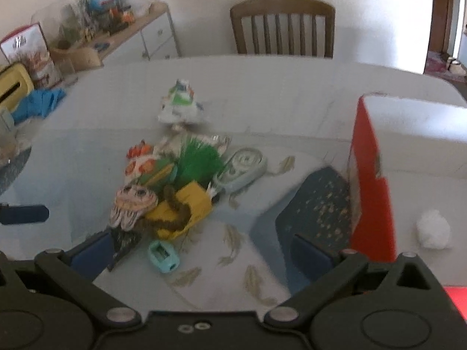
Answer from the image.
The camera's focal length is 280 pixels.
Estimate the distance between the camera and the dark blue speckled lid.
(A) 12 inches
(B) 6 inches
A

Which of these is closer to the viewer: the red box or the round pale case?
(A) the red box
(B) the round pale case
A

Would you mind estimating how wide the teal clip is?
(A) 2 inches
(B) 1 inch
B

Which object has the greater depth, the white ball or the white-green toy?
(A) the white-green toy
(B) the white ball
A

